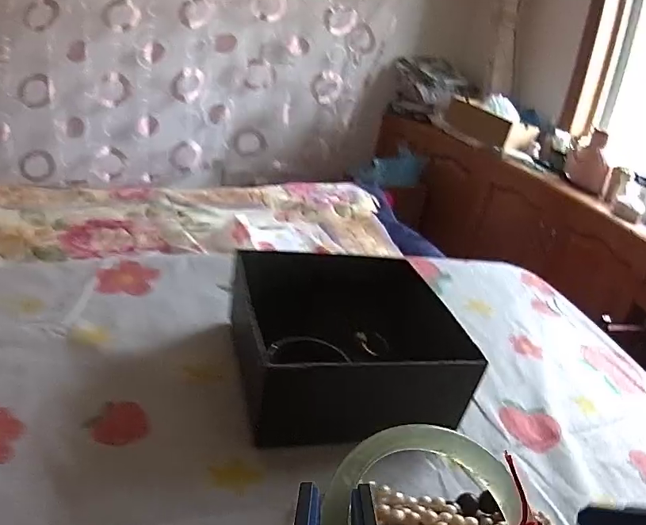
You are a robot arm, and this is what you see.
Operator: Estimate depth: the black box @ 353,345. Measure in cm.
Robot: ~34.2 cm
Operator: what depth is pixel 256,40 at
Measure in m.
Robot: ~1.943 m
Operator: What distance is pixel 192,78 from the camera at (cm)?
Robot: ~192.2 cm
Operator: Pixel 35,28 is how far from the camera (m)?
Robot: ~1.520 m
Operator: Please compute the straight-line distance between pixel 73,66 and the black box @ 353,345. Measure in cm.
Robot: ~188.5 cm
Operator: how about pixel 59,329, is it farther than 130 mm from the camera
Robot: yes
